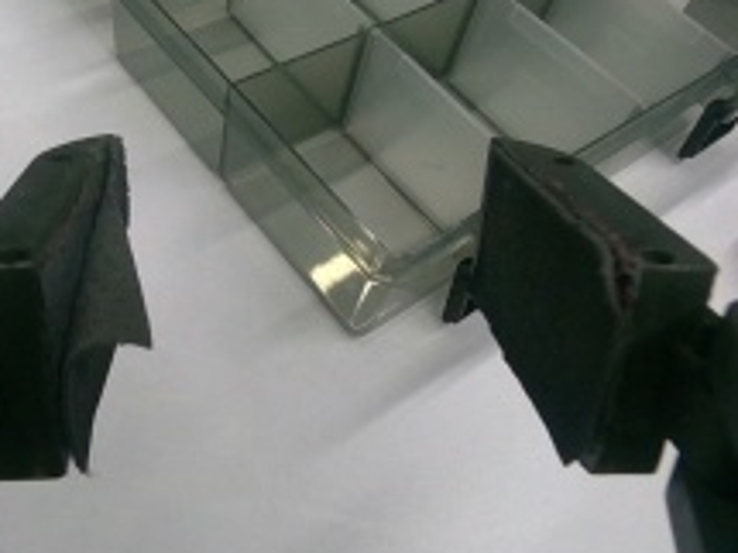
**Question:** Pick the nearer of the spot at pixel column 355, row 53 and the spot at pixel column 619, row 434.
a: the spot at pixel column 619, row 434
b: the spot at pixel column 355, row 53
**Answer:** a

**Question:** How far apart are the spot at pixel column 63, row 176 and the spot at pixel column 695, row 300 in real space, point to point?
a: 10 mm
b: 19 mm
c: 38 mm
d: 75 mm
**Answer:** d

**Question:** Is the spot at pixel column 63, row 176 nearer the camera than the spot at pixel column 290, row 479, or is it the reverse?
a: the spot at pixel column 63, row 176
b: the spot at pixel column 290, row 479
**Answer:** a

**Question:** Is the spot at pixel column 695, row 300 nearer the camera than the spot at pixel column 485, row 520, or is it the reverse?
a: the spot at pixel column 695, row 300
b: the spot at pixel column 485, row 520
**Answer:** a

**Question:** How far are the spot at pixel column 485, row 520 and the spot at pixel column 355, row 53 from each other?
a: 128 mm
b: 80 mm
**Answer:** a

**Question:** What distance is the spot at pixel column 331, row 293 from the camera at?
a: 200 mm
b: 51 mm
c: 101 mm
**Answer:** a

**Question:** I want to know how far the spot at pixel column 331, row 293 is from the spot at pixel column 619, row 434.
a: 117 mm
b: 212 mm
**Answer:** a

